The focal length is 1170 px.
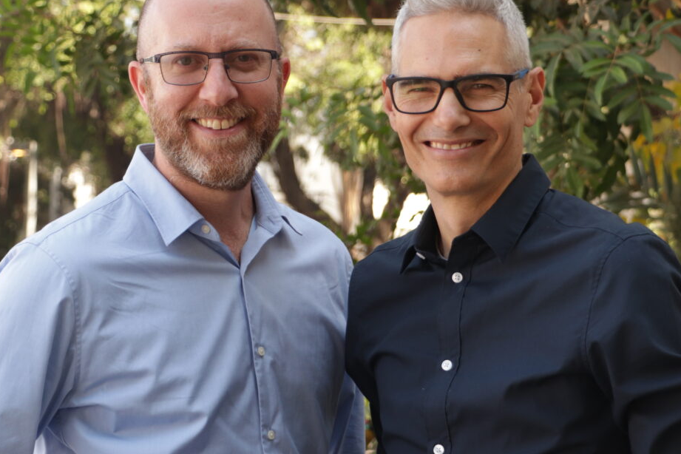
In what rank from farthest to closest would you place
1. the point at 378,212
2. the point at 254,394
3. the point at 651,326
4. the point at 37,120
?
the point at 37,120
the point at 378,212
the point at 254,394
the point at 651,326

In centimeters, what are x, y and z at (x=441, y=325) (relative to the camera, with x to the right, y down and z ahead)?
(18, 18, 213)

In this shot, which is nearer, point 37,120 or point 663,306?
point 663,306

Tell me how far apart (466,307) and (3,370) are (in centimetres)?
82

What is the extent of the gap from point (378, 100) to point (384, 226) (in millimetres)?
823

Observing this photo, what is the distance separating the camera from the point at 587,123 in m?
3.50

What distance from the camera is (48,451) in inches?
87.9

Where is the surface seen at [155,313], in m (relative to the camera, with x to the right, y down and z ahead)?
(-0.35, 0.16, 2.21)

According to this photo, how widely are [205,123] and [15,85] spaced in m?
17.4

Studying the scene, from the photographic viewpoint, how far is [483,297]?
2.09 meters

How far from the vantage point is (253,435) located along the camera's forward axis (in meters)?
2.24

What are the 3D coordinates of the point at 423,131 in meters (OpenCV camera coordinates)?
(0.15, -0.18, 2.14)

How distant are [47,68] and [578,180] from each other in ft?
8.68

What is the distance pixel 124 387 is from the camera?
7.08ft

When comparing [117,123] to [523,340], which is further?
[117,123]

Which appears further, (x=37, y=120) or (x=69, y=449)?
(x=37, y=120)

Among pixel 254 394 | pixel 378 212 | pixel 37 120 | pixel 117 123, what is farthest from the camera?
pixel 37 120

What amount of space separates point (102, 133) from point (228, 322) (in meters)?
18.0

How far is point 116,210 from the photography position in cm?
232

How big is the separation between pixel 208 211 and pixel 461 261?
0.55 metres

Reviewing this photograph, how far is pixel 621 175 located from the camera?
4.33m

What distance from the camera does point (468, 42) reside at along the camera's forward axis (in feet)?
6.91

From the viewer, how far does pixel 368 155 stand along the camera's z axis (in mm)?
7084
